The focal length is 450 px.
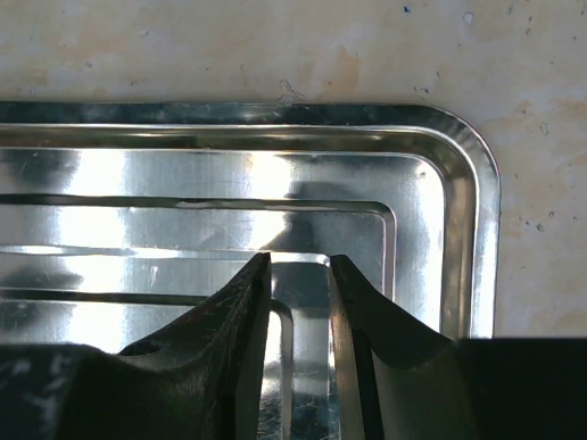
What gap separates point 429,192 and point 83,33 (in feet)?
0.545

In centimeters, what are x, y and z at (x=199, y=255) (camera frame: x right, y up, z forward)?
(-4.1, -1.6, 20.0)

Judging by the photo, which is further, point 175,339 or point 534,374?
point 175,339

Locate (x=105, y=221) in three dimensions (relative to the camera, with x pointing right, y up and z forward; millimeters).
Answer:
(-84, 0, 202)

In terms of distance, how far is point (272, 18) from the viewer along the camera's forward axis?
188 millimetres

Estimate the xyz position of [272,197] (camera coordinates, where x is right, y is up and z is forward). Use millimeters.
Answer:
(-9, 10, 195)

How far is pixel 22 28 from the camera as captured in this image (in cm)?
19.8

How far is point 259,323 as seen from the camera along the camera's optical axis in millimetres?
120

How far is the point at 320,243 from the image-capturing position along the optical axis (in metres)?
0.195

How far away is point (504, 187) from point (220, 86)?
0.426 feet

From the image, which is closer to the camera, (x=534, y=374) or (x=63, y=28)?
(x=534, y=374)

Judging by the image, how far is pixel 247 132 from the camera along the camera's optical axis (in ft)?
0.622

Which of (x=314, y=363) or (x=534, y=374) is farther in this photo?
(x=314, y=363)

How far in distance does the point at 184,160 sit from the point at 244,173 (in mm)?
27

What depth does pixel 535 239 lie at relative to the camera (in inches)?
7.37

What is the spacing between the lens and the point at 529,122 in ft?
0.599

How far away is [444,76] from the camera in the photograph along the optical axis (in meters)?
0.184

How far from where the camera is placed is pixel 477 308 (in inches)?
7.17

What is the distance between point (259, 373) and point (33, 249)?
0.139 meters

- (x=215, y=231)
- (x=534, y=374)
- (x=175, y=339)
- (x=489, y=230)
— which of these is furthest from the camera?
(x=215, y=231)

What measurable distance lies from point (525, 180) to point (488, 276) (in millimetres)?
45

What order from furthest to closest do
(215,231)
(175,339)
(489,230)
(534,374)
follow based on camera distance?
(215,231) > (489,230) > (175,339) > (534,374)

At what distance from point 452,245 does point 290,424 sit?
109 mm
